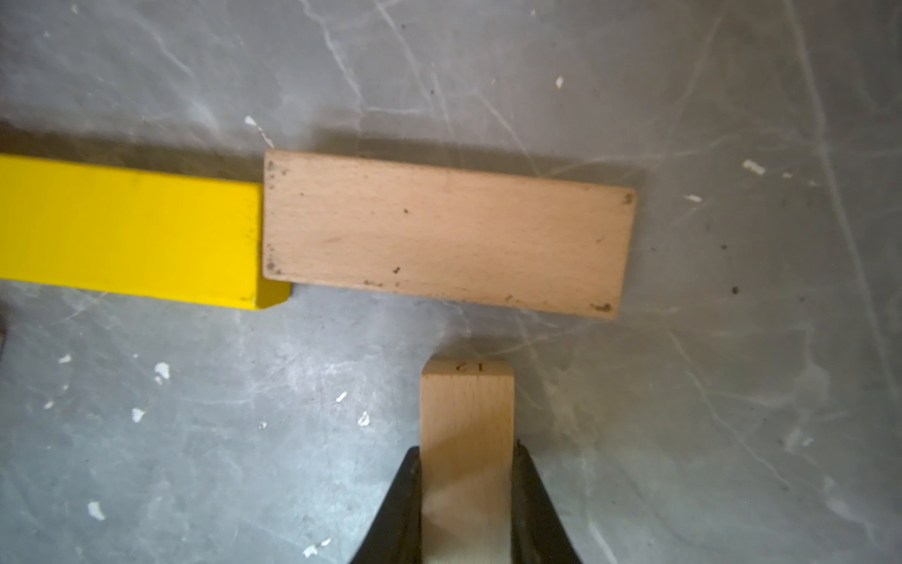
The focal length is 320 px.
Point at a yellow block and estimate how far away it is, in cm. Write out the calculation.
Location: (98, 228)
Endpoints: (136, 295), (151, 172)
Apparent span = sqrt((151 - 136)^2 + (295 - 172)^2) = 124 px
Actual span: about 3.0 cm
Distance = focal length * actual span / apparent span = 320 * 3.0 / 124 = 7.7 cm
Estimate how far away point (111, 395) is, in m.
0.10
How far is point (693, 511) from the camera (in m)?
0.10
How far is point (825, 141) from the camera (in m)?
0.09
